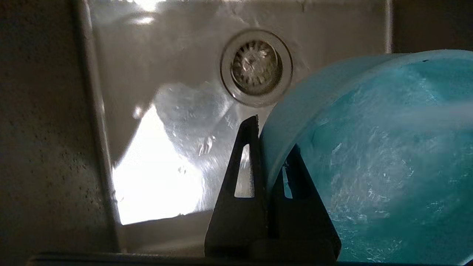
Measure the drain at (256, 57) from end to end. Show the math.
True size ≈ 11.3 cm
Endpoints: (256, 30), (256, 106)
Size in pixels = 106 − 30 = 76 px
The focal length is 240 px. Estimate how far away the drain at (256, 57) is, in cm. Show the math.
Distance from the camera = focal length × true size / size in pixels = 240 × 11.3 / 76 = 35.7 cm
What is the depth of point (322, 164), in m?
0.17
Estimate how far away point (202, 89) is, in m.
0.35
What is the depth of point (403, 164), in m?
0.16
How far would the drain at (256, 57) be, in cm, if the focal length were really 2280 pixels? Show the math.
Distance from the camera = focal length × true size / size in pixels = 2280 × 11.3 / 76 = 339.0 cm
